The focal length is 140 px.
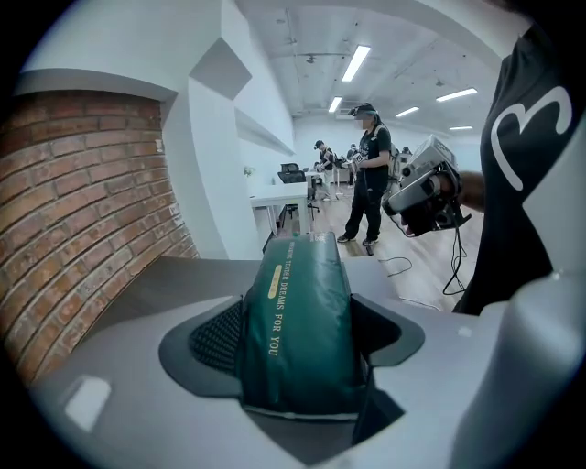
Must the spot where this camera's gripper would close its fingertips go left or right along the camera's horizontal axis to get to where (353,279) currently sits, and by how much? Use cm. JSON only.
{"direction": "right", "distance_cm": 12.9}

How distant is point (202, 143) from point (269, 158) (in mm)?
1853

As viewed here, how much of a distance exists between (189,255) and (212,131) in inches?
24.92

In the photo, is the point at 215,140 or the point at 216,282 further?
the point at 215,140

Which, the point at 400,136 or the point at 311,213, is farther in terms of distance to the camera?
the point at 400,136

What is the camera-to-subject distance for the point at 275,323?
7.6 cm

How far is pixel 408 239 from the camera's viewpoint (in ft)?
5.517

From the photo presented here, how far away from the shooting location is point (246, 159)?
1.312 m

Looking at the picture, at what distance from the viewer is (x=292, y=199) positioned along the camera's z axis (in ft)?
3.645

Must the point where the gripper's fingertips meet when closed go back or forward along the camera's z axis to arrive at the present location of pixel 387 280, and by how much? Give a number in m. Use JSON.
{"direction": "forward", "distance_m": 0.168}

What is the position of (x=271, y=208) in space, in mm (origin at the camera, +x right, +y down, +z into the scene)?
(-329, -339, 1910)

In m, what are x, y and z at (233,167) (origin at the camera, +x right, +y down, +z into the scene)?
(-0.361, -0.388, 0.736)

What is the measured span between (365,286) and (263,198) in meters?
1.057

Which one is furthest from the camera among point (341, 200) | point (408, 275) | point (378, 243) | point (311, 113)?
point (311, 113)

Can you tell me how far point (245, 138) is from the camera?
4.153 feet

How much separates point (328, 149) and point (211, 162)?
10.192 feet

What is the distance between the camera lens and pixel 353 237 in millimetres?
1829

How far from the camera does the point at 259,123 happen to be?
1199 mm

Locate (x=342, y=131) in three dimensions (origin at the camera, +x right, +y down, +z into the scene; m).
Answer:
(1.777, -3.744, 4.296)

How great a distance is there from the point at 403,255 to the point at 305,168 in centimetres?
452.3

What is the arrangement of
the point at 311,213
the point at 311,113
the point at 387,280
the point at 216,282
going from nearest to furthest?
the point at 387,280
the point at 216,282
the point at 311,213
the point at 311,113

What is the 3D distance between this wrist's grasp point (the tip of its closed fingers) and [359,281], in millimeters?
235

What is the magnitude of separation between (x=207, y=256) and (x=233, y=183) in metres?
0.434

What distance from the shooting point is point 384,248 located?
1592 mm

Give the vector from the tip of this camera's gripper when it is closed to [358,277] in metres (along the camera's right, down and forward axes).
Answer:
(0.143, 0.053, 0.192)

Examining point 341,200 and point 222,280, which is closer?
point 222,280

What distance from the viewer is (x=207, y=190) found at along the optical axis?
531 mm
